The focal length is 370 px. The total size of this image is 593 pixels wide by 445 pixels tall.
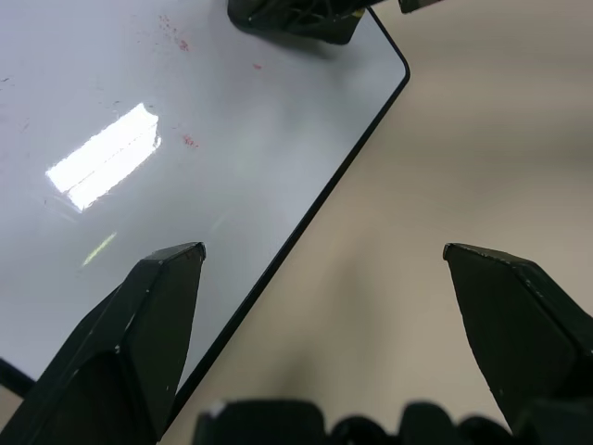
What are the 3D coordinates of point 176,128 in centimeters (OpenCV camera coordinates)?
(-5.2, -4.1, 15.8)

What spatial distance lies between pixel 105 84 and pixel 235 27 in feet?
0.246

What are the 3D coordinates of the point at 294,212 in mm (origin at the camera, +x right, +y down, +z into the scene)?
(-1, -6, 190)

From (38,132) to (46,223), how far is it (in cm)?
3.2

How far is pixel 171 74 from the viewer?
6.30 inches

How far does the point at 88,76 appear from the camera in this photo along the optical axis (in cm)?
13.8

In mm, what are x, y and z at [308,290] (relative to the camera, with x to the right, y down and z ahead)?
(5, 32, 176)

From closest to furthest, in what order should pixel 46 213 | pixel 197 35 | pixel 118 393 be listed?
pixel 118 393 < pixel 46 213 < pixel 197 35

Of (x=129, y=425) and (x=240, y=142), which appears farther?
(x=240, y=142)

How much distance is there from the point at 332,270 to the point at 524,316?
0.118 meters

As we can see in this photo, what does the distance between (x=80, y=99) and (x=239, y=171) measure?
70mm

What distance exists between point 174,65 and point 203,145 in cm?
3.7

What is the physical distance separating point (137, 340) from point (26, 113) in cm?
10.7

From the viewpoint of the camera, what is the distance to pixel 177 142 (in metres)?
0.158

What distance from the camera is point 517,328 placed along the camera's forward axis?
0.072 metres

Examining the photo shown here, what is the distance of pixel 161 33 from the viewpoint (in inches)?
6.27

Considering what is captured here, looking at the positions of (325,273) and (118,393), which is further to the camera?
(325,273)

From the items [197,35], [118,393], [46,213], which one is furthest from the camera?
[197,35]

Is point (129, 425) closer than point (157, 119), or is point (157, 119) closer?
point (129, 425)

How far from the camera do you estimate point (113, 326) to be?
0.200 feet

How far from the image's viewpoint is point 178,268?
0.081 m

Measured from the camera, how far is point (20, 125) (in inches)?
4.83

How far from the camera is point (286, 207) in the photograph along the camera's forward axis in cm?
18.7
